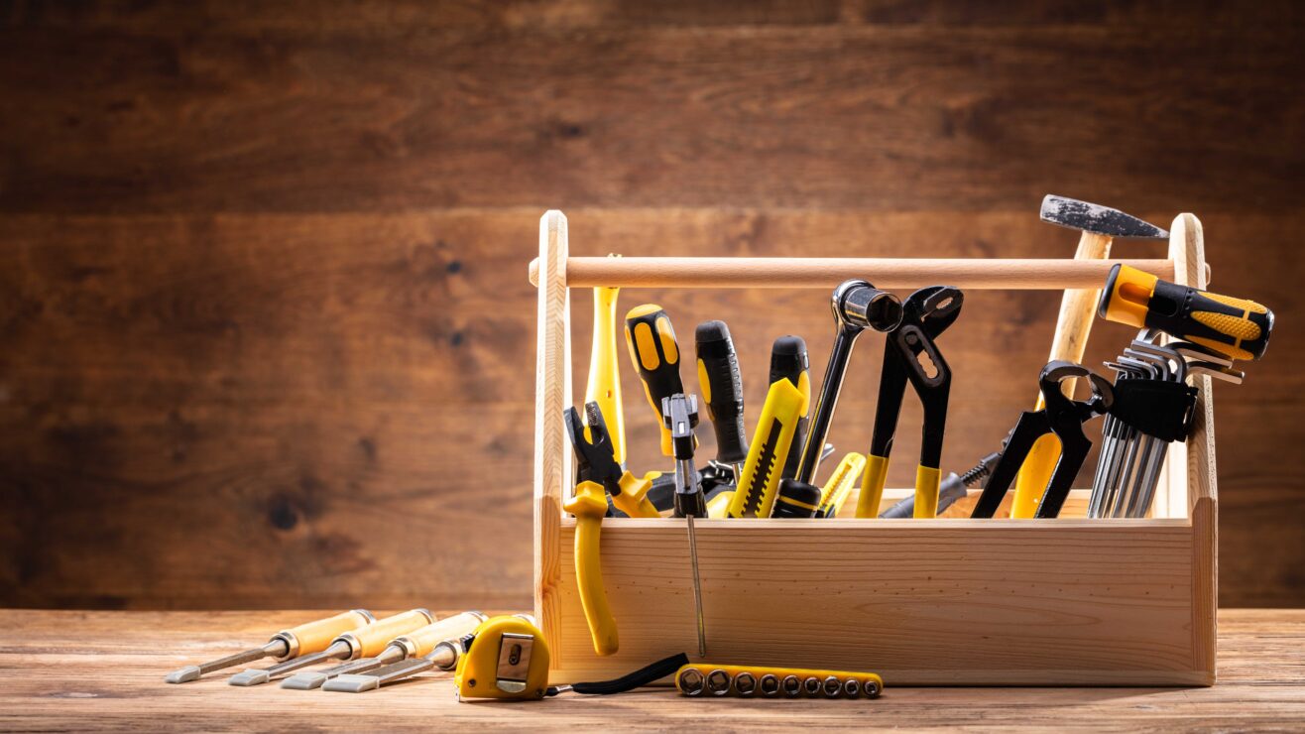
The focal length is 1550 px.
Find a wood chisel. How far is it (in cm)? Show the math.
Location: (281, 646)
Edge pixels: (164, 679), (372, 617)
Size in the image = √((372 - 164)² + (679 - 617)²) = 217 px
Real size ≈ 14.4 cm
Distance from the camera = focal length · real size / size in the image = 1550 · 14.4 / 217 = 102.9 cm
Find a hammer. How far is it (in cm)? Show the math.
Location: (1073, 321)
Edge pixels: (1026, 515), (1102, 206)
Size in the image = √((1102 - 1026)² + (515 - 206)²) = 318 px
Real size ≈ 22.3 cm
Distance from the camera = focal length · real size / size in the image = 1550 · 22.3 / 318 = 108.7 cm
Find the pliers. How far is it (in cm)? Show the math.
Location: (591, 515)
Edge pixels: (594, 403), (599, 654)
Size in the image = √((599 - 594)² + (654 - 403)²) = 251 px
Real size ≈ 15.1 cm
Distance from the camera = focal length · real size / size in the image = 1550 · 15.1 / 251 = 93.2 cm
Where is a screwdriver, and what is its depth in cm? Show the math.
Location: (688, 490)
Edge pixels: (677, 393), (703, 655)
Size in the image = √((703 - 677)² + (655 - 393)²) = 263 px
Real size ≈ 15.8 cm
Distance from the camera = focal length · real size / size in the image = 1550 · 15.8 / 263 = 93.1 cm
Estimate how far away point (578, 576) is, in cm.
92.6
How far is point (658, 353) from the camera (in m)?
1.029
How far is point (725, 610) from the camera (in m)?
0.938
